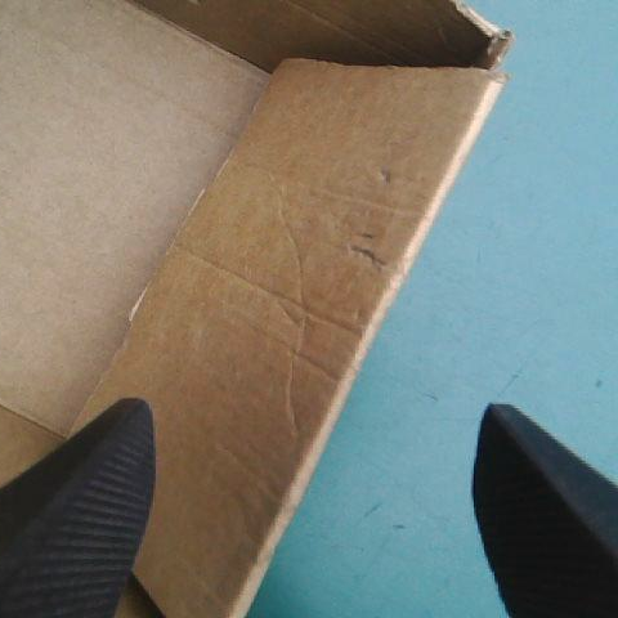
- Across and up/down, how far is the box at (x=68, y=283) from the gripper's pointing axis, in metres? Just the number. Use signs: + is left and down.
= [+0.102, +0.022]
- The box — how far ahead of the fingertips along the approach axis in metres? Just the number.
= 0.144
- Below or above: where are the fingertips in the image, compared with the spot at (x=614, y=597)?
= above
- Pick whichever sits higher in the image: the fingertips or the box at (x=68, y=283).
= the box at (x=68, y=283)
